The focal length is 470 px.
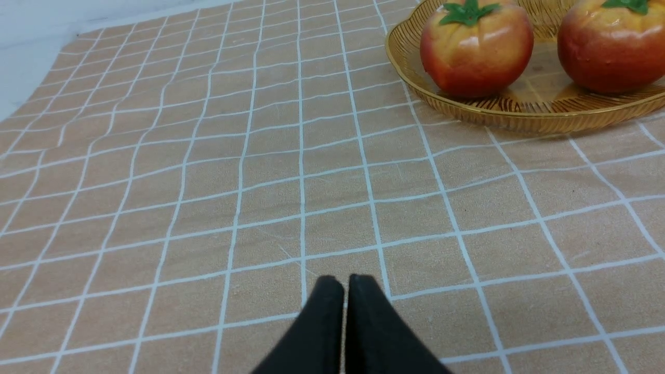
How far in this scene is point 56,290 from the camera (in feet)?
1.03

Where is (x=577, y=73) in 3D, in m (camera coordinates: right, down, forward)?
(0.180, -0.088, 0.349)

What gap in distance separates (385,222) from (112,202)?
222mm

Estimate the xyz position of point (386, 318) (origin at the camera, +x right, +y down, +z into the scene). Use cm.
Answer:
(1.0, 2.5, 9.2)

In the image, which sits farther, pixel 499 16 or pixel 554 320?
pixel 499 16

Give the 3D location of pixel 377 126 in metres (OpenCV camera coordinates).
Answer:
(0.036, -0.055, 0.388)

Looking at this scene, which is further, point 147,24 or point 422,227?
point 147,24

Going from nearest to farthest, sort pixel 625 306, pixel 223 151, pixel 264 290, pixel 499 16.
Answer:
pixel 625 306 < pixel 264 290 < pixel 499 16 < pixel 223 151

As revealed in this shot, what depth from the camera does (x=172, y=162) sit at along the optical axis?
40.2 cm

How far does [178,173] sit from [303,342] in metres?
0.33

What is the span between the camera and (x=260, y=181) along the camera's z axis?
36.2 centimetres

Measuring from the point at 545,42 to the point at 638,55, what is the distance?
4.89 inches

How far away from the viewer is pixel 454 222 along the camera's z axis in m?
0.30

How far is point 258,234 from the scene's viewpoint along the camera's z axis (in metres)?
0.32

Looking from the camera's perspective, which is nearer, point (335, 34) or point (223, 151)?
point (223, 151)

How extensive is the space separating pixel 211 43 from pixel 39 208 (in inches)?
11.60

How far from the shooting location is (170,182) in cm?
38.2

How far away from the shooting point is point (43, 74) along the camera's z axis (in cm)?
60.8

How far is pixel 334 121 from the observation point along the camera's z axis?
0.41 meters

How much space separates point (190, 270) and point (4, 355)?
11.8cm

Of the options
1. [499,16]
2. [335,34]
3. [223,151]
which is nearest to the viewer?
[499,16]

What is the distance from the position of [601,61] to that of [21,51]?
0.75 meters

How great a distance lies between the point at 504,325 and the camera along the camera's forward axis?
0.24 m
